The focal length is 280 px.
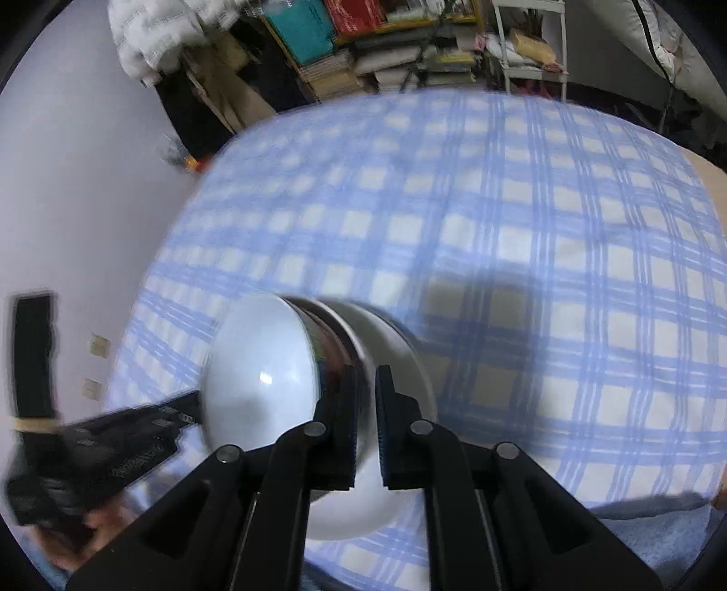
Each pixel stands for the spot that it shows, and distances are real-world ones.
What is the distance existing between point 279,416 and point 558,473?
0.641 feet

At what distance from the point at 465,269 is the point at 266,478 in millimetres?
196

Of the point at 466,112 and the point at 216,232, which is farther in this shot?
the point at 216,232

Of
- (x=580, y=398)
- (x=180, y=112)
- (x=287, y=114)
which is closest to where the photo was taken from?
(x=580, y=398)

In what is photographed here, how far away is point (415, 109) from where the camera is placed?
30.7cm

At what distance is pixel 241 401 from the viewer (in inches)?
6.20

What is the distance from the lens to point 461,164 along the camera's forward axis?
24.8 cm

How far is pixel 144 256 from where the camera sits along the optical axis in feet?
3.14

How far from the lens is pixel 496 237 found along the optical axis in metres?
0.21

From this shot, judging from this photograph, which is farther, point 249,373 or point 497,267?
point 497,267

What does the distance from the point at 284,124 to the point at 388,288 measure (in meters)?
0.40

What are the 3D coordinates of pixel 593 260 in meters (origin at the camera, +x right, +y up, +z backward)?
(0.187, 0.033, -0.169)

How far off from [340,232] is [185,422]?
20.9cm

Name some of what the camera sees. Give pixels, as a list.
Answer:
- plate [409,364]

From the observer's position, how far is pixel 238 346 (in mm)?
160

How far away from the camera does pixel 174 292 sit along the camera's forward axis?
34.4 centimetres

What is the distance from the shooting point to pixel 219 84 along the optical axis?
2.340 ft

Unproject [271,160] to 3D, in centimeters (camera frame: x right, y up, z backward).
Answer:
(-14.1, 21.7, -37.8)
